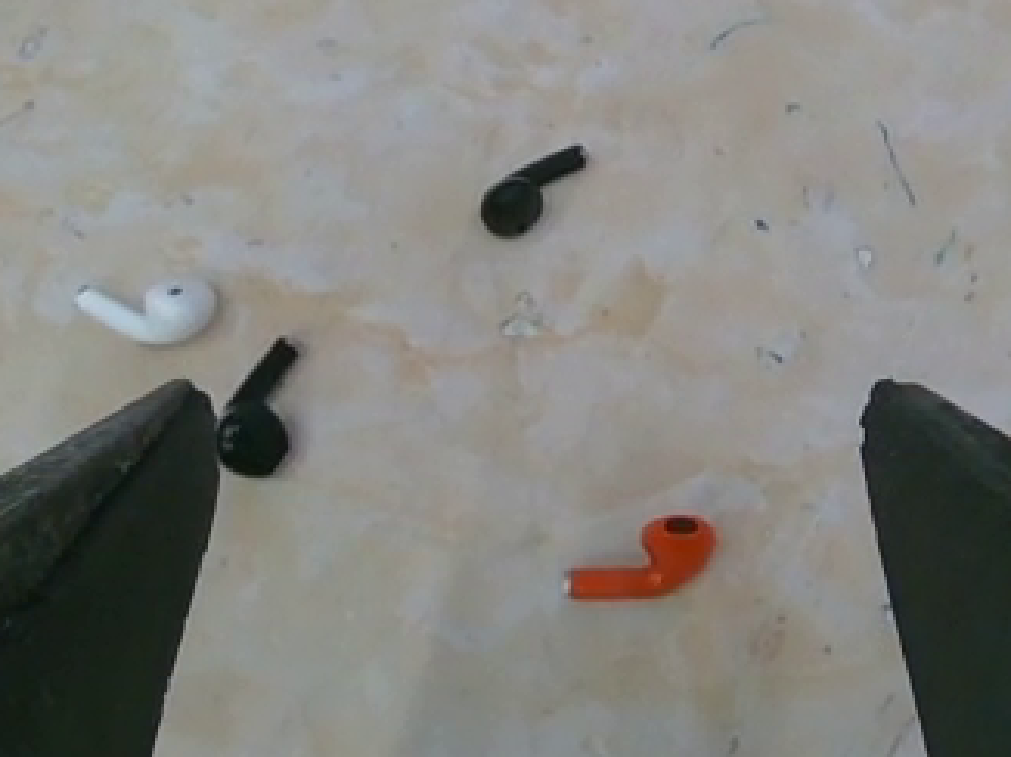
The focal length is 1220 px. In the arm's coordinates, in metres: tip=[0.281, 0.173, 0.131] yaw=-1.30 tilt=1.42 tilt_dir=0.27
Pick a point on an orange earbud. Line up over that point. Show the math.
Orange earbud: at (680, 541)
Going straight down, the gripper lands at: (566, 634)
Gap right in the picture: about 0.023 m
Gap up in the picture: about 0.015 m
Picture right, in the arm's axes = (cos(yaw), sin(yaw)) = (cos(-1.30), sin(-1.30)) = (0.267, -0.964)
Picture up, in the arm's axes = (-sin(yaw), cos(yaw)) = (0.964, 0.267)
Move = gap right * picture right + gap up * picture up = 0.023 * (0.267, -0.964) + 0.015 * (0.964, 0.267) = (0.021, -0.018) m
Goal = tip + move = (0.281, 0.173) + (0.021, -0.018) = (0.302, 0.155) m
Length of the move = sqrt(0.021^2 + (-0.018)^2) = 0.028 m
Lined up to begin with (within 0.02 m)? 0.028 >= 0.02, so no
